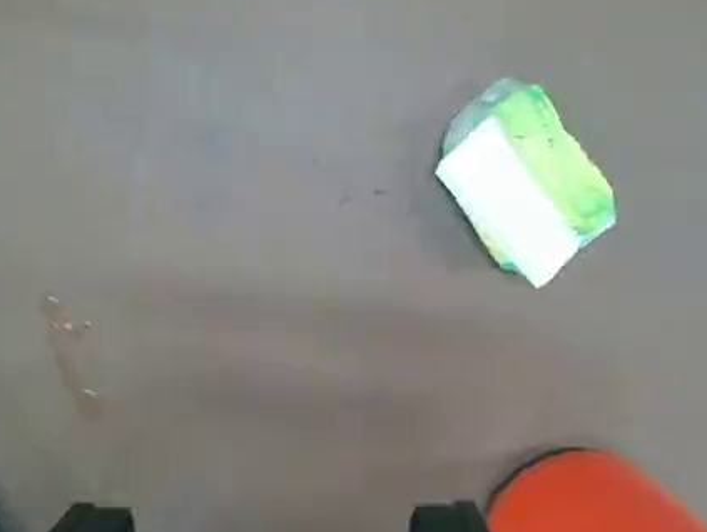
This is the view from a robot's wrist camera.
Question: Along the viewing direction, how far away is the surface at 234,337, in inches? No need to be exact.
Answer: Close to 22 inches.

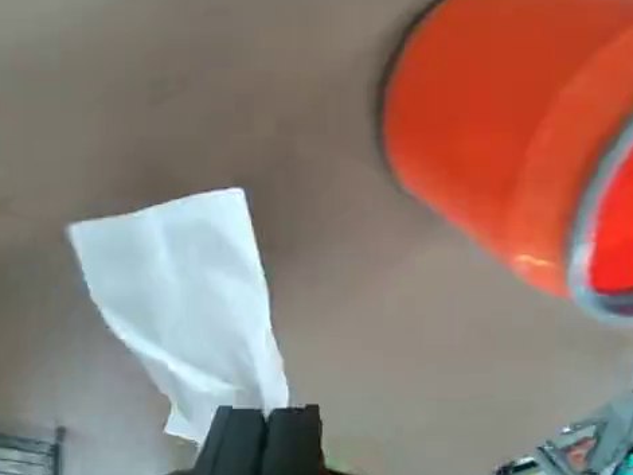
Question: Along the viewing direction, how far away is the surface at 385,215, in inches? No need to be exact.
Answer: Close to 19 inches.

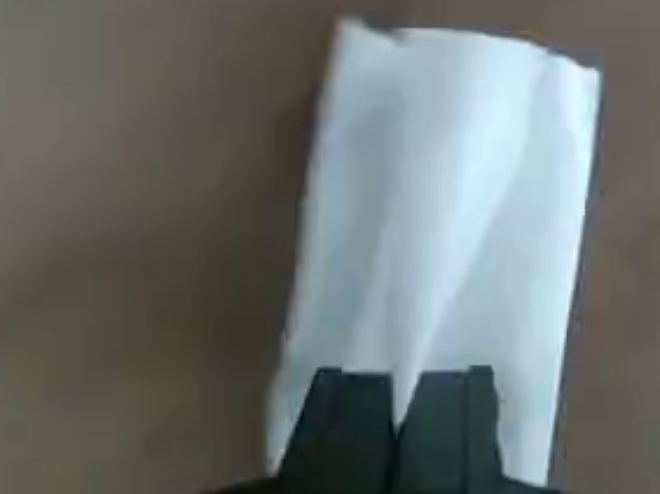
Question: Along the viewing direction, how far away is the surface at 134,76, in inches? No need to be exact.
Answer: Close to 7 inches.

